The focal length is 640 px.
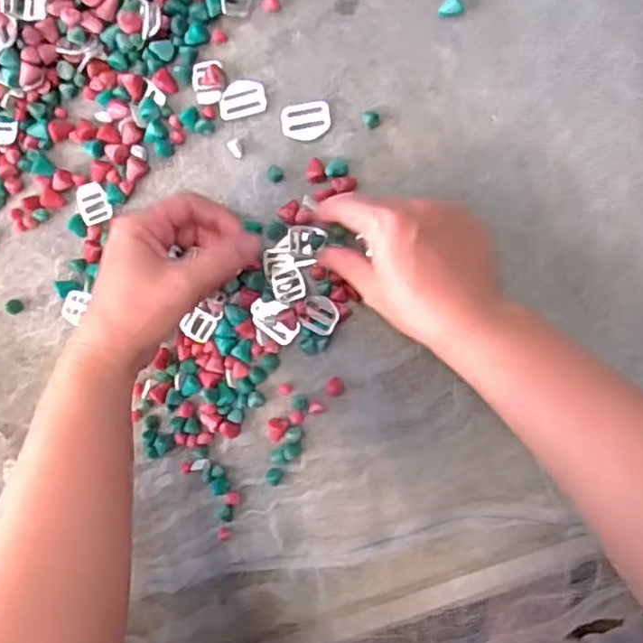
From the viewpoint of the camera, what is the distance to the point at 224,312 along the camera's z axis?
17.85 inches

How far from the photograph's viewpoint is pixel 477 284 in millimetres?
363

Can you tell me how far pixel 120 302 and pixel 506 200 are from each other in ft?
0.829

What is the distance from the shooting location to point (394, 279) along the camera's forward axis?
36.2cm

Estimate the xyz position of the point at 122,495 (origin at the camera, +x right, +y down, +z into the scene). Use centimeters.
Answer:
(-10.7, 9.4, 34.8)

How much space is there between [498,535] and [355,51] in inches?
13.41

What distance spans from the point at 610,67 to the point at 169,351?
0.344 m

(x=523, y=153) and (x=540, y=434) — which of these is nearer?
(x=540, y=434)

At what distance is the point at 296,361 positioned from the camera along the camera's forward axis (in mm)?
457

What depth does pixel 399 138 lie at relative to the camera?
1.425ft

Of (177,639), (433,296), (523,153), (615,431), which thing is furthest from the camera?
(177,639)

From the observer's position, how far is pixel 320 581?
0.448 meters

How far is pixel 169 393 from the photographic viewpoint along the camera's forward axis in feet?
1.537

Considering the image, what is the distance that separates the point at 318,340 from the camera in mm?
446

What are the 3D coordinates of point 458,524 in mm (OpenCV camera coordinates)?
(92, 137, 436)

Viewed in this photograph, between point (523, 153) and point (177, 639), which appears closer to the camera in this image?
point (523, 153)

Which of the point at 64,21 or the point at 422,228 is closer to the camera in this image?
the point at 422,228

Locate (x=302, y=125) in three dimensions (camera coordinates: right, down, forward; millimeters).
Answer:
(-13, -135, 440)

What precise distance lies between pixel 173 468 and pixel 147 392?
60 millimetres

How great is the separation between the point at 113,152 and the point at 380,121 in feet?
0.619

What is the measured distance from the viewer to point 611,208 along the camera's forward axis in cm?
40.4

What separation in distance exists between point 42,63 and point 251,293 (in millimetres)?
214

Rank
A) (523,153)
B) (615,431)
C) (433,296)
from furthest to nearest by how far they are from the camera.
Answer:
(523,153)
(433,296)
(615,431)
